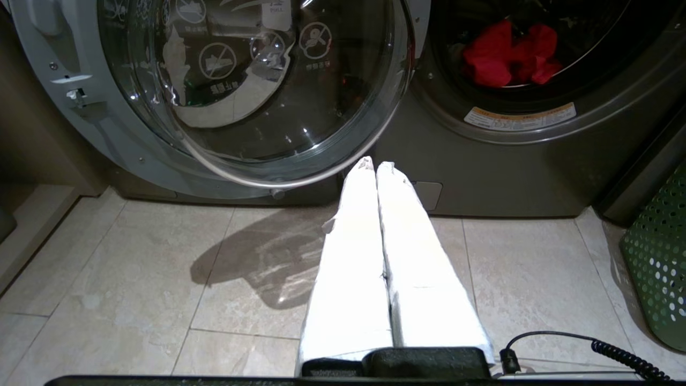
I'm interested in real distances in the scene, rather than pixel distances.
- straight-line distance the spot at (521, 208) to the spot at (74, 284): 124.1 centimetres.
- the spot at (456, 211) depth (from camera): 101.9 centimetres.
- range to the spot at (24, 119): 87.5 centimetres.
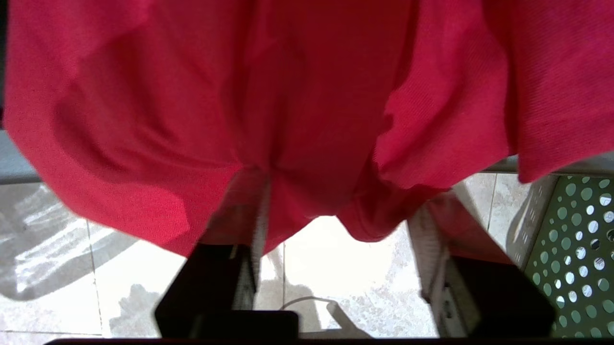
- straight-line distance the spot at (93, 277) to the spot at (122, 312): 8.3 centimetres.
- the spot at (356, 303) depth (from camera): 54.3 centimetres.
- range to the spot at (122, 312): 56.6 centimetres.
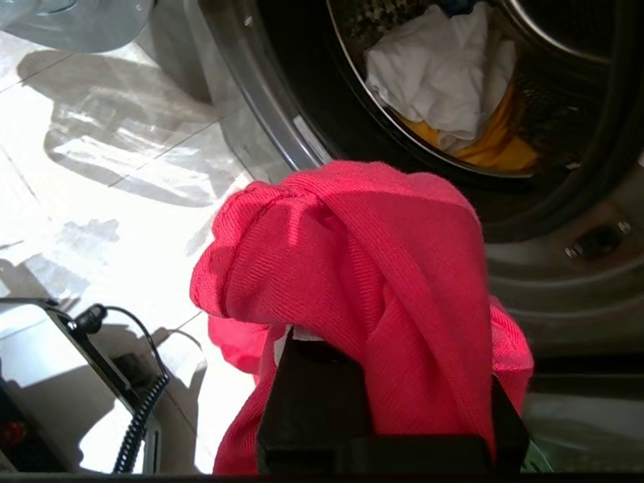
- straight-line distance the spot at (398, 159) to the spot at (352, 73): 13.6 centimetres.
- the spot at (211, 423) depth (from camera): 80.6 centimetres.
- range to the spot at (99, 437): 55.8 centimetres.
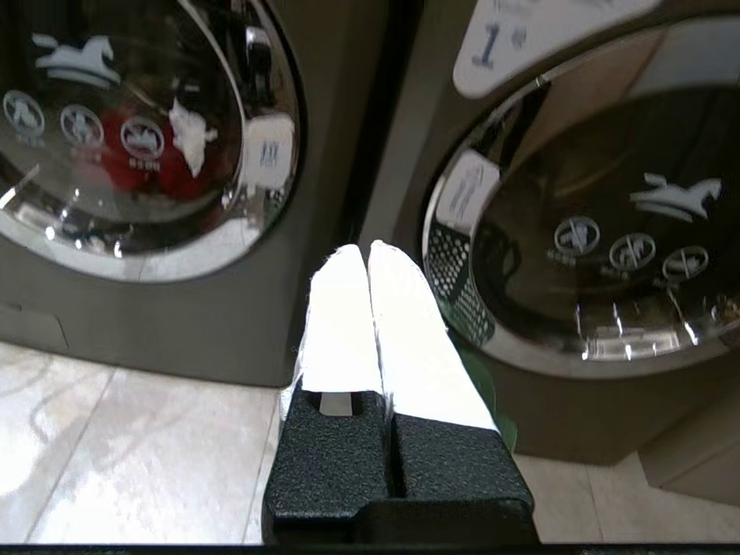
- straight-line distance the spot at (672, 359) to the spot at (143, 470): 90.1 centimetres.
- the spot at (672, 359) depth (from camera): 79.1 centimetres.
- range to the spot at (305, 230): 72.1 centimetres.
